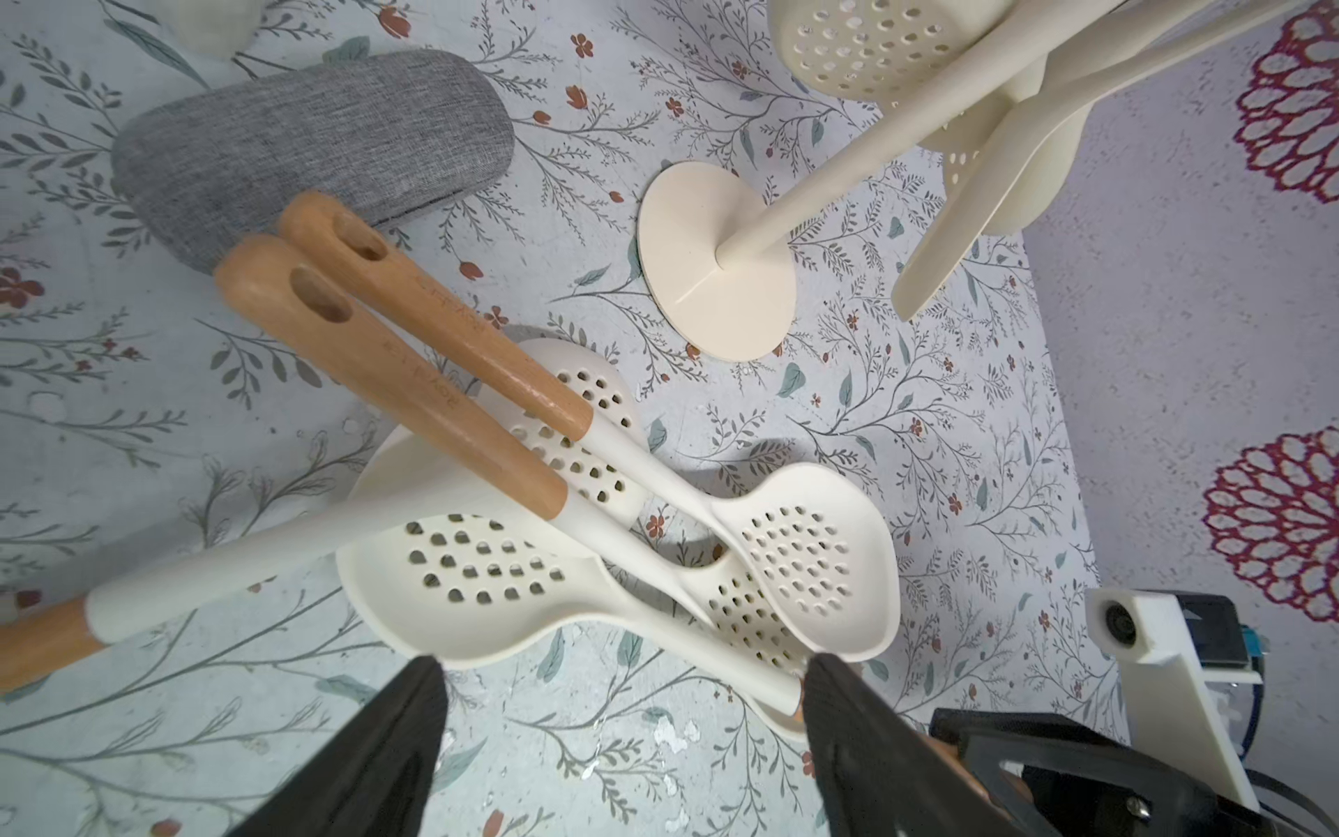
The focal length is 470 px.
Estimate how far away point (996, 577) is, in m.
0.418
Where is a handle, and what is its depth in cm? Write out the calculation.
Location: (346, 248)
Edges: (421, 339), (455, 296)
Size in the image = √((455 - 421)² + (339 - 296)²) = 55 px
True size ≈ 1.7 cm
Depth = focal length · true size / size in the image = 470 · 1.7 / 55 = 14.5 cm
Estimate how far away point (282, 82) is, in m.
0.192
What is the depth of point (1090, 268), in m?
0.575
